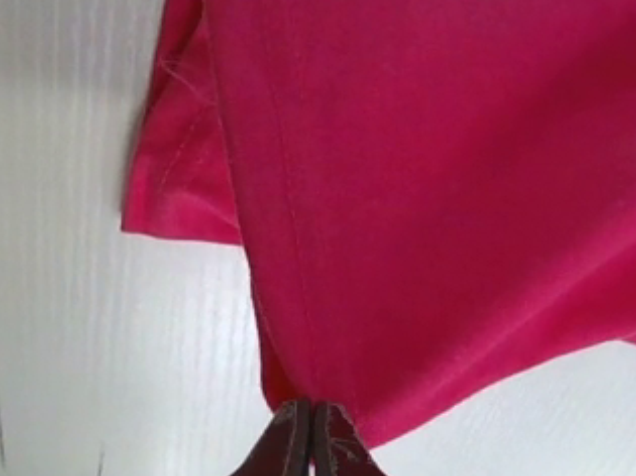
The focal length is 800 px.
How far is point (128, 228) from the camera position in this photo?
0.262 m

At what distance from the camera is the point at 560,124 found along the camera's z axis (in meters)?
0.236

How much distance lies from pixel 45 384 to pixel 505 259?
0.185 meters

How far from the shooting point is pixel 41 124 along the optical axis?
244mm

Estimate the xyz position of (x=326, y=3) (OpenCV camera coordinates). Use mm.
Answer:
(1, -59, 210)

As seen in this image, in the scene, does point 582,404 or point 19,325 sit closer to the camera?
point 19,325

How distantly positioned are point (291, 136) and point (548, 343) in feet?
0.388

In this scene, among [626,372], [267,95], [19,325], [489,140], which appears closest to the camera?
[267,95]

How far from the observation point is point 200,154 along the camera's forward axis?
0.801 ft

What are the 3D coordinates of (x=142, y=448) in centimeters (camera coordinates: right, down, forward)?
(-7.6, 9.0, 33.3)

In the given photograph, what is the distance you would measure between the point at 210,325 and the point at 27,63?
11.2 cm

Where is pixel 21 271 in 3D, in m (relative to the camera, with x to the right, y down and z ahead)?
(-0.104, 0.012, 0.275)

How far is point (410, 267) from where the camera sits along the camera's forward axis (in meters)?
0.219

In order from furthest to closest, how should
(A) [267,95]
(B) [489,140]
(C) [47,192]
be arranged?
(C) [47,192]
(B) [489,140]
(A) [267,95]

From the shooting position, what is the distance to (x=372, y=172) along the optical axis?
0.221 m

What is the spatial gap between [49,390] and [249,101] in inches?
6.52

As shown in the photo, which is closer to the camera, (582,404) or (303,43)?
(303,43)

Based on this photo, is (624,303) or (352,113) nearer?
(352,113)

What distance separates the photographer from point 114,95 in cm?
24.1

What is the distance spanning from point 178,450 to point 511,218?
0.601 feet

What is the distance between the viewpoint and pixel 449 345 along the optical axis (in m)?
0.212

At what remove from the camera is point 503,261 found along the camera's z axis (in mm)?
231

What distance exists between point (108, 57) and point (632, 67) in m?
0.151
